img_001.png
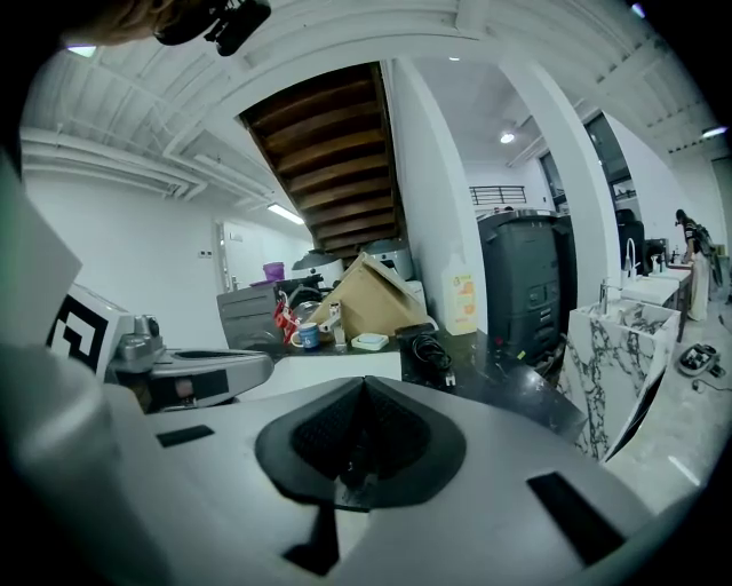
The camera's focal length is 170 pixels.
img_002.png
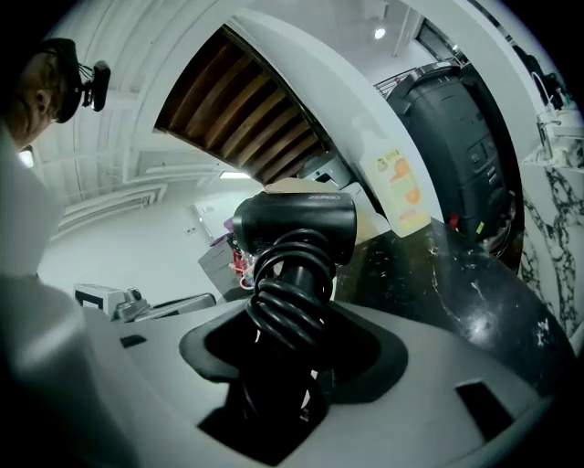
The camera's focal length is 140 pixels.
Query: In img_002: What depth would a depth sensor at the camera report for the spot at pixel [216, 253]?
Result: around 88.9 cm
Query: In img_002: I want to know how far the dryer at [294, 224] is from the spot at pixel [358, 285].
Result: around 23.0 cm
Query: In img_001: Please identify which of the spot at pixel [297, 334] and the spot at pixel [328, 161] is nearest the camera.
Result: the spot at pixel [297, 334]
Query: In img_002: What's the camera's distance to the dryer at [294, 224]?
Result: around 11.9 cm
